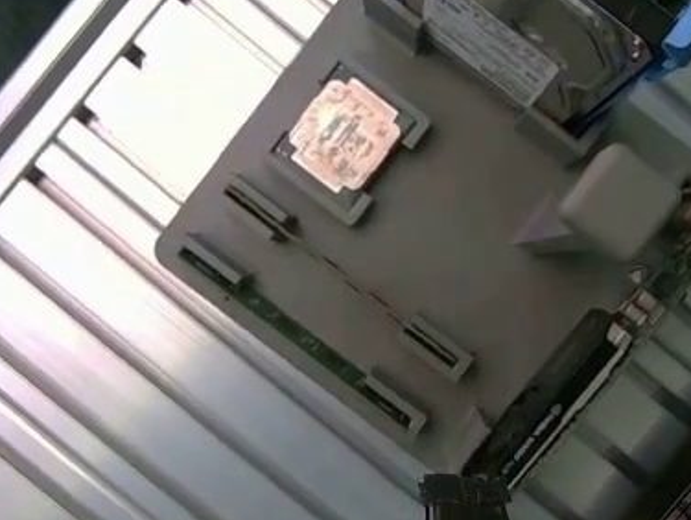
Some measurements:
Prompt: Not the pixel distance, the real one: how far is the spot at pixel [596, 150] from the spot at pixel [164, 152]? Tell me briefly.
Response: Looks like 218 mm.

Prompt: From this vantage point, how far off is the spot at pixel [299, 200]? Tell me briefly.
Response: Maybe 364 mm.

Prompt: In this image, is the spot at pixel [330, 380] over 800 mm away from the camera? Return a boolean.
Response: False

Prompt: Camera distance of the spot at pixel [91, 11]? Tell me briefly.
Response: 386 mm from the camera.

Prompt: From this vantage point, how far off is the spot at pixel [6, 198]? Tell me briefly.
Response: It's roughly 392 mm from the lens.

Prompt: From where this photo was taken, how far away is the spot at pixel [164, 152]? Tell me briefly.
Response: Close to 383 mm.

